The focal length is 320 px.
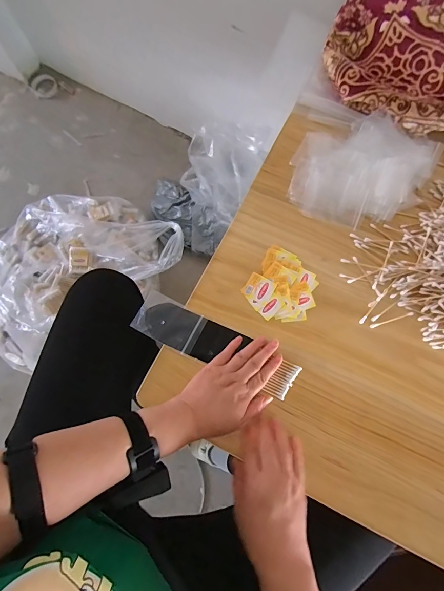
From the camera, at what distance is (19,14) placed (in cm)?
112.1

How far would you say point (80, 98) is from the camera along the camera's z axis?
1206mm

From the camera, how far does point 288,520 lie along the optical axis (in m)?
0.35

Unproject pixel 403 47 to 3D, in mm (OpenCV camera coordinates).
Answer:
(300, -411, 522)

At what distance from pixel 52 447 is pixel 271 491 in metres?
0.25

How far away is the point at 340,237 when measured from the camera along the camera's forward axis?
1.713ft

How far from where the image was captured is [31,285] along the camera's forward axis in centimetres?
82.9

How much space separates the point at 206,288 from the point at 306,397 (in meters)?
0.22

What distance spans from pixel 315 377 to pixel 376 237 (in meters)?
0.25

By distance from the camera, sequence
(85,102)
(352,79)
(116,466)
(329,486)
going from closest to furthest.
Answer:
(116,466), (329,486), (352,79), (85,102)

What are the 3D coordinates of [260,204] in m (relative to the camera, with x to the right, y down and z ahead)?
(0.064, -0.152, 0.529)

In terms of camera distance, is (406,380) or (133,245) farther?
(133,245)

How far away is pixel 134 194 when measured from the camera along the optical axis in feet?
3.62

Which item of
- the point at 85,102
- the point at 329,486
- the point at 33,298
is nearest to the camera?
the point at 329,486

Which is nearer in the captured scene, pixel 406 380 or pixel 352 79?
pixel 406 380

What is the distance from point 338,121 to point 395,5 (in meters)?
0.19

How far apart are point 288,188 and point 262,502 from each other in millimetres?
456

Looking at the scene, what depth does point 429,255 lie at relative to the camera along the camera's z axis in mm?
504

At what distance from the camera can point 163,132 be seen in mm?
1154

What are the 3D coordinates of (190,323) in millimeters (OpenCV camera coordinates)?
(-47, 43, 480)

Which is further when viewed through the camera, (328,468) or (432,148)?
(432,148)

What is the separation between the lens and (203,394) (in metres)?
0.43

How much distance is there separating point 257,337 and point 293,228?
192 millimetres
